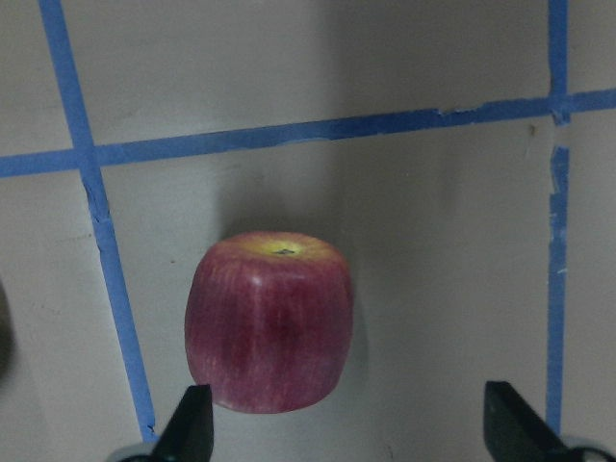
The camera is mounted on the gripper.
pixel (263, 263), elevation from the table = 57 millimetres
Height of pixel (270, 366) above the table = 73 millimetres
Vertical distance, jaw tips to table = 87 millimetres
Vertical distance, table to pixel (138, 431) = 0 millimetres
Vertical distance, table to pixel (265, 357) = 73 millimetres
